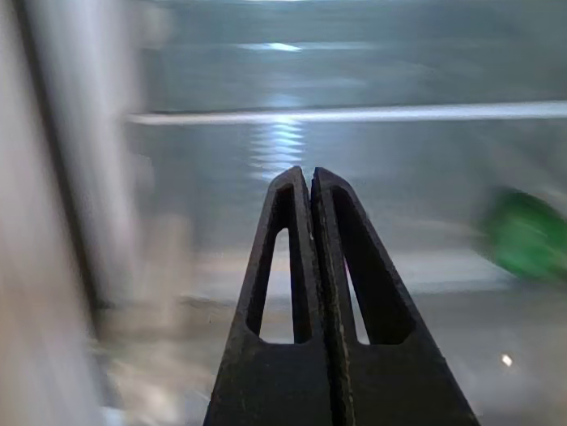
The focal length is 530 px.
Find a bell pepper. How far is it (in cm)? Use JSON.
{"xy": [529, 239], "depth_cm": 50.9}
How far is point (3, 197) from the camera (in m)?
0.50
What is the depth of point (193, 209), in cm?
56.6
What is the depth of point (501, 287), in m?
0.56
